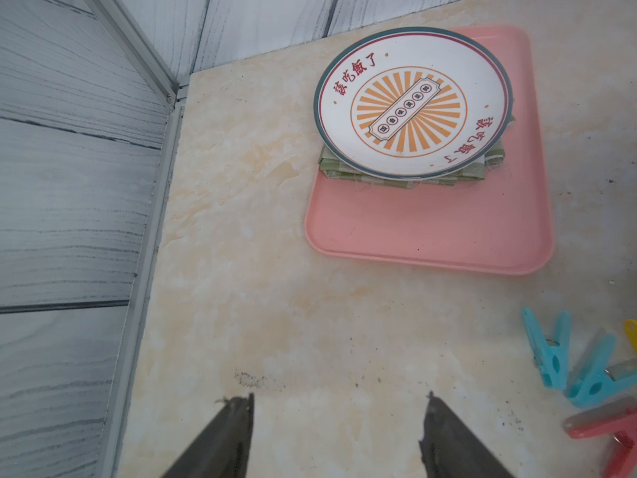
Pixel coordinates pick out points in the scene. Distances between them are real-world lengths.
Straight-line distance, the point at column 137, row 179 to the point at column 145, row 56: 190 mm.
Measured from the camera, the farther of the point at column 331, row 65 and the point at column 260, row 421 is the point at column 331, row 65.
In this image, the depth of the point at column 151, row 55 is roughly 448 mm.
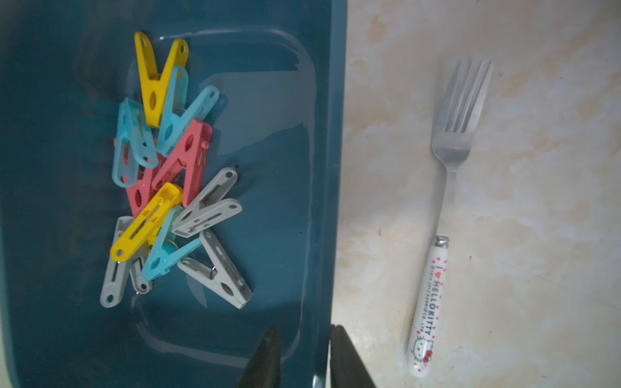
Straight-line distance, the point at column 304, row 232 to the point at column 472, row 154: 118 mm.
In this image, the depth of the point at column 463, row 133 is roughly 138 mm.
